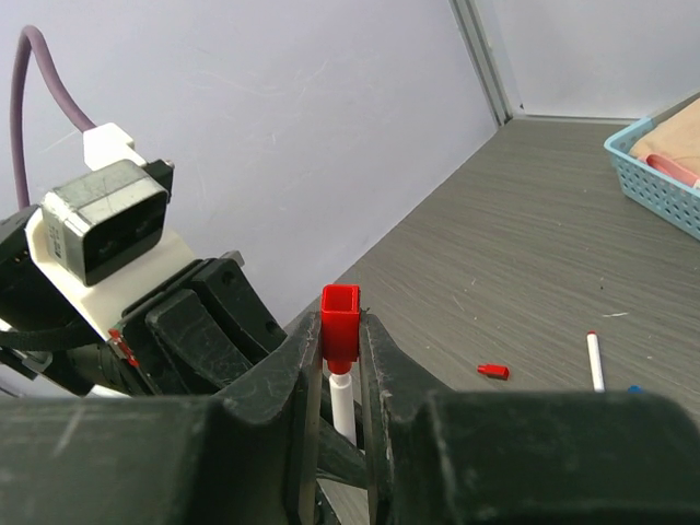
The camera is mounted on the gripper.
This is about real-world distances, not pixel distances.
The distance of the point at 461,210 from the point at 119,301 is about 64 centimetres.
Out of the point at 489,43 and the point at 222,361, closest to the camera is the point at 222,361.
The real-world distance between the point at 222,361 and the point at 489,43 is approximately 85 centimetres.
